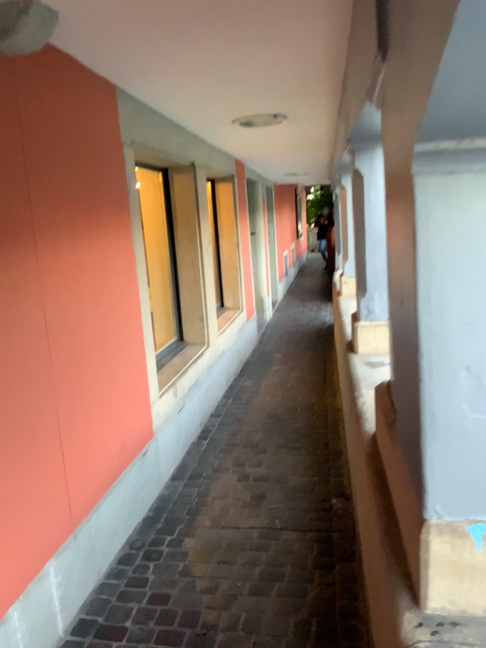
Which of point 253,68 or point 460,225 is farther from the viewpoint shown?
point 253,68

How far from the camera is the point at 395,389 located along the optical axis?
117 centimetres

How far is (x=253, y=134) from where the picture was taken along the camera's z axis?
3.88 meters

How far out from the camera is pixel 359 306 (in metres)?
2.98

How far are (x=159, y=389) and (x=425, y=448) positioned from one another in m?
2.53

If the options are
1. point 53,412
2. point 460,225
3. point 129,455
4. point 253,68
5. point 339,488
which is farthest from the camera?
point 339,488

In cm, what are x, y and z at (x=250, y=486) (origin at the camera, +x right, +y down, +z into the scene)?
(5, 94, 300)

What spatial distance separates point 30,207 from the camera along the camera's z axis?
1.82 metres

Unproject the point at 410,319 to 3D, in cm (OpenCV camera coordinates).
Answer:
(32, 0, 103)

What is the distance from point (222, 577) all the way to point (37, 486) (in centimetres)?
89

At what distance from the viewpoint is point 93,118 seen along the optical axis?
2346 mm

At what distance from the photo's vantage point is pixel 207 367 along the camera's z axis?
4254mm

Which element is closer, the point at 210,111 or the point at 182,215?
the point at 210,111

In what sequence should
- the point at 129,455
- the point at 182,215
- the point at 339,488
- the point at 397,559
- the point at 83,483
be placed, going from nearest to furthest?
the point at 397,559 < the point at 83,483 < the point at 129,455 < the point at 339,488 < the point at 182,215

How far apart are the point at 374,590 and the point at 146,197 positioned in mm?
2848

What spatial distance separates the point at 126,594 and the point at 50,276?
1.31 metres

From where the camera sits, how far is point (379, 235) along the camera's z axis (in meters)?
2.67

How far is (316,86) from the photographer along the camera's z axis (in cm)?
265

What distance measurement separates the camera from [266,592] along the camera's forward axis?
2.12m

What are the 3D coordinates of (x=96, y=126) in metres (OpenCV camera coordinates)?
(-0.64, -0.84, 2.37)

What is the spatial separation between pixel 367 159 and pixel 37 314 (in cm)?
178

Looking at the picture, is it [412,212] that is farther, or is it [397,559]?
[397,559]

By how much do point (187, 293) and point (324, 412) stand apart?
139cm
